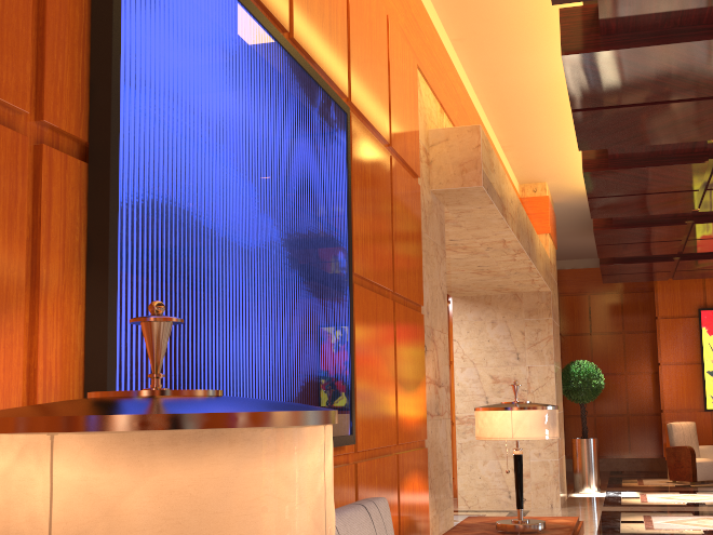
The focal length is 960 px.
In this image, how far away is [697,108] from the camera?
258 inches

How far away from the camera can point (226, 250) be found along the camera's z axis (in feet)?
9.22

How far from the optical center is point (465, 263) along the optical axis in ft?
31.9

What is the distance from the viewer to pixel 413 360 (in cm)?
543

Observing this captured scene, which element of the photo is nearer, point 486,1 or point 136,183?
point 136,183

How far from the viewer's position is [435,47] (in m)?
6.89

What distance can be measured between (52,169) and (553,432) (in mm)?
3559

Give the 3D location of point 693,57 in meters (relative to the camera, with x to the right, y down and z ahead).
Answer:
(1.98, -1.23, 5.59)

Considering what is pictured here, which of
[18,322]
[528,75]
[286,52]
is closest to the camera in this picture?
[18,322]

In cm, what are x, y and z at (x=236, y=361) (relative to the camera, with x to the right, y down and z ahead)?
(-35, 28, 283)

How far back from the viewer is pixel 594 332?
737 inches

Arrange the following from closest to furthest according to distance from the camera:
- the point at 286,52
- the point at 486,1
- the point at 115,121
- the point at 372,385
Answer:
the point at 115,121 → the point at 286,52 → the point at 372,385 → the point at 486,1

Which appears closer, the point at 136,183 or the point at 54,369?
the point at 54,369

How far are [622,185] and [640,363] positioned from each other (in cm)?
1041

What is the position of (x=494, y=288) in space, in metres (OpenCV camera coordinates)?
(1.70, 0.25, 11.77)

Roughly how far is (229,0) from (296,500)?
218 centimetres

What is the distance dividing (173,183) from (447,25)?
525 centimetres

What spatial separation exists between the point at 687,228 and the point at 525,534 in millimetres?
7126

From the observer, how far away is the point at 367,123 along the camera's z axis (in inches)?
189

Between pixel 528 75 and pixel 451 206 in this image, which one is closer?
pixel 451 206

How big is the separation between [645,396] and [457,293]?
7.71 meters

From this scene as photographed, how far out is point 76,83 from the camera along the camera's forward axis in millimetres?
2179

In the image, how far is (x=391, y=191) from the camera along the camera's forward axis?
518 cm
